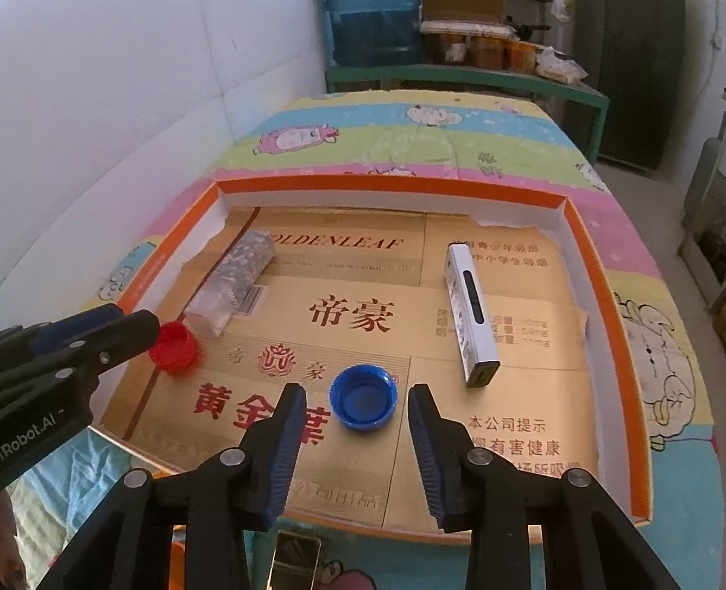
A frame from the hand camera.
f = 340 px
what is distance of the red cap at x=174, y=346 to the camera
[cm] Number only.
18.0
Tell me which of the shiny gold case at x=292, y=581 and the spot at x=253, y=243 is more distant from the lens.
spot at x=253, y=243
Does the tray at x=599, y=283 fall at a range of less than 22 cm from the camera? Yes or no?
yes
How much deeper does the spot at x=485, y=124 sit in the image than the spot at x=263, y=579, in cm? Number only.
32.1
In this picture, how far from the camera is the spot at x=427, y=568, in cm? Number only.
10.1
